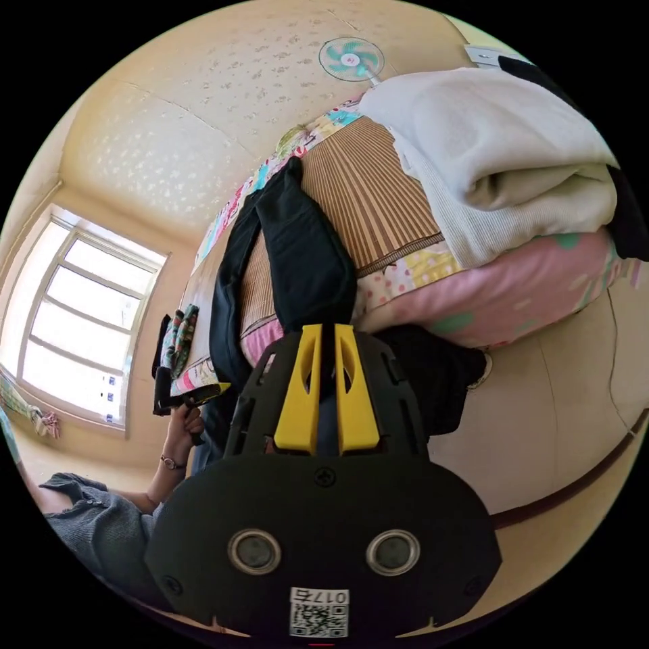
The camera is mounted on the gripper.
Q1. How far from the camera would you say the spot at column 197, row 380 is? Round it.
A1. 57 cm

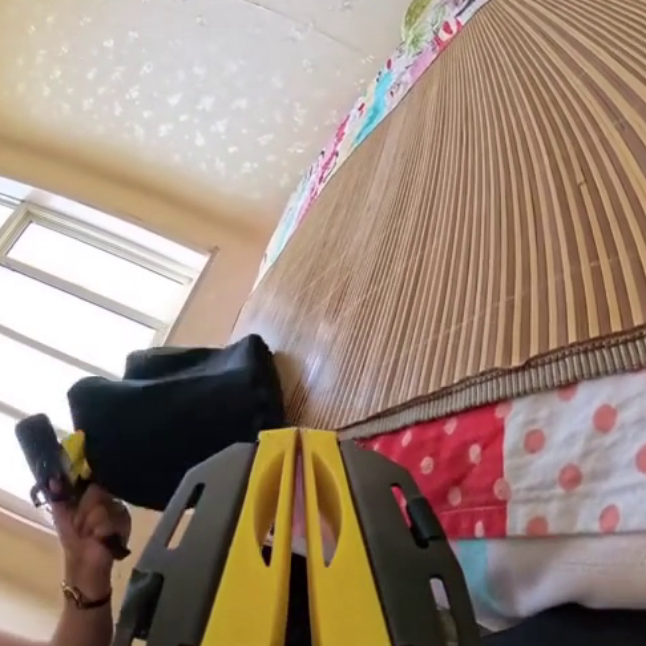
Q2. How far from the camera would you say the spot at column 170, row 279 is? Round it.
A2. 242 cm

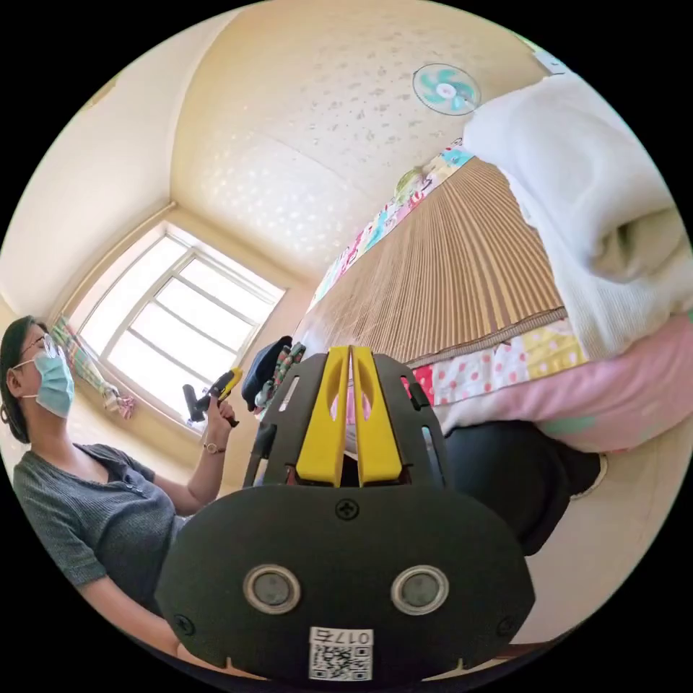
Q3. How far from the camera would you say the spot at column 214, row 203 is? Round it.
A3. 172 cm

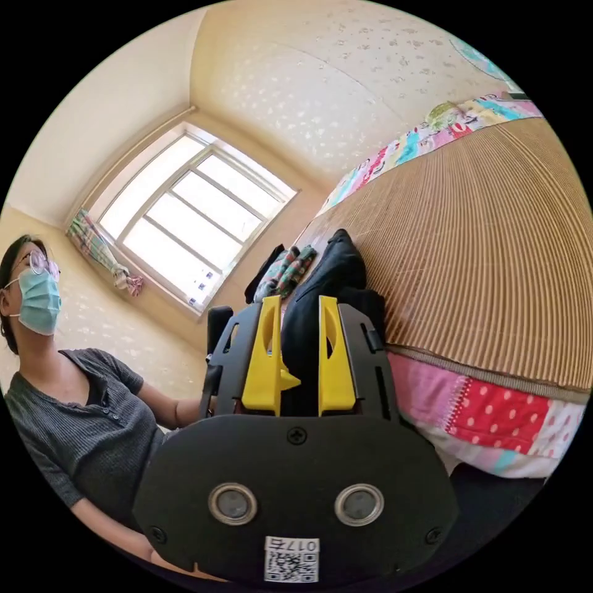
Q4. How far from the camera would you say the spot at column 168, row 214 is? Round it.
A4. 160 cm

